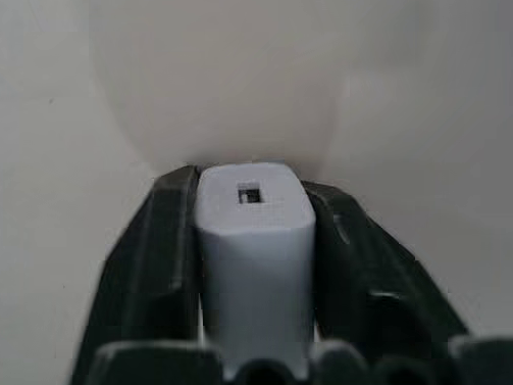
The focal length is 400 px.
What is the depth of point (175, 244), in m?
0.07
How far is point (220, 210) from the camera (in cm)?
7.8
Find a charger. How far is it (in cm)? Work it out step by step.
Location: (254, 254)
Edges: (202, 269), (312, 269)
Span in the image = 312 − 202 = 110 px
True span ≈ 2.1 cm
Distance from the camera = focal length × true span ÷ span in the image = 400 × 2.1 ÷ 110 = 7.6 cm
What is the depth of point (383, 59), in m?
0.10
